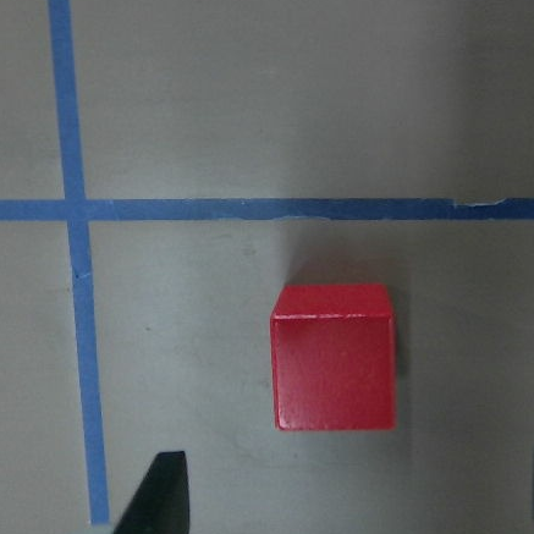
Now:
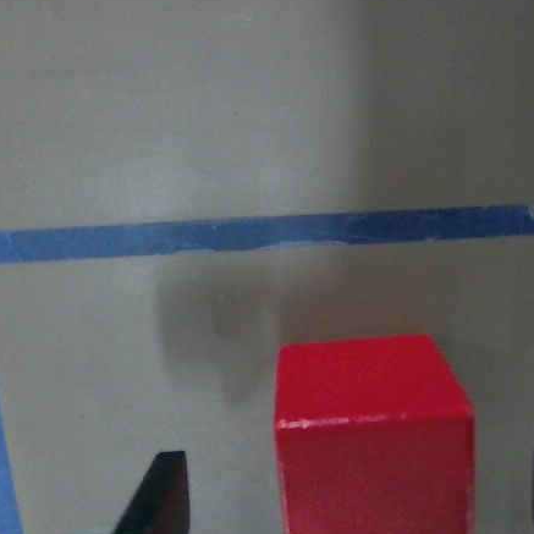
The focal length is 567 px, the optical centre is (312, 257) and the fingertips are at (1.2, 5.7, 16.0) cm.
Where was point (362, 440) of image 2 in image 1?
[323, 329]
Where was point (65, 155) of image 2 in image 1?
[152, 153]
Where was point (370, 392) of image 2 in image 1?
[331, 303]
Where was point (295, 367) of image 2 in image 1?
[289, 294]
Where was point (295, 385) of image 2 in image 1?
[286, 301]
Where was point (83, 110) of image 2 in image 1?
[166, 125]
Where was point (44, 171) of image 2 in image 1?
[138, 162]
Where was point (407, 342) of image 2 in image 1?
[366, 287]
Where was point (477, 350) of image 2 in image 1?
[417, 298]
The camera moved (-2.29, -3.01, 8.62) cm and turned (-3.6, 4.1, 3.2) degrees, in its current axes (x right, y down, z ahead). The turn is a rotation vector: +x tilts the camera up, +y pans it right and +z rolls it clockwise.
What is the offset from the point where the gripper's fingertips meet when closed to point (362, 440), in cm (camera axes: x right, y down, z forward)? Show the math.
Same point in image 1: (323, 329)
Lens distortion: small
Corrected for the turn = (323, 329) rotated by (3.6, -4.1, -3.2) degrees = (285, 294)
Shift in y = 294 - 440 = -146 px
Pixels from centre = 294 - 257 = 37 px
Depth = (focal length * move down - pixels from centre * move ahead) / shift = (567 * (-3.01) - 37 * 8.62) / (-146) = (-1706.67 - 318.94) / (-146) = -2025.61 / (-146) = 13.9 cm
Right of the camera = (x - centre x) * depth / focal length = (362 - 312) * 13.9 / 567 = 1.2 cm
Down from the camera = (y - centre y) * depth / focal length = (440 - 257) * 13.9 / 567 = 4.5 cm
Offset = (right, down, depth) - fingertips = (1.2, 4.5, 13.9) - (1.2, 5.7, 16.0) = (0.0, -1.2, -2.1) cm
If I closed now, would that point be between the fingertips? maybe
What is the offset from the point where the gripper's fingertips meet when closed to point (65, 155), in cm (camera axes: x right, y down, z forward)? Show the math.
Same point in image 1: (152, 153)
Lens distortion: small
Corrected for the turn = (152, 153) rotated by (3.6, -4.1, -3.2) degrees = (98, 123)
Shift in x = 98 - 65 = 33 px
Pixels from centre = 98 - 312 = -214 px
Depth = (focal length * move right - pixels from centre * move ahead) / shift = (567 * (-2.29) - (-214) * 8.62) / 33 = (-1298.43 - (-1844.68)) / 33 = 546.25 / 33 = 16.6 cm
Right of the camera = (x - centre x) * depth / focal length = (65 - 312) * 16.6 / 567 = -7.2 cm
Down from the camera = (y - centre y) * depth / focal length = (155 - 257) * 16.6 / 567 = -3.0 cm
Offset = (right, down, depth) - fingertips = (-7.2, -3.0, 16.6) - (1.2, 5.7, 16.0) = (-8.4, -8.7, 0.6) cm
If I closed now, would that point be between the fingertips? no
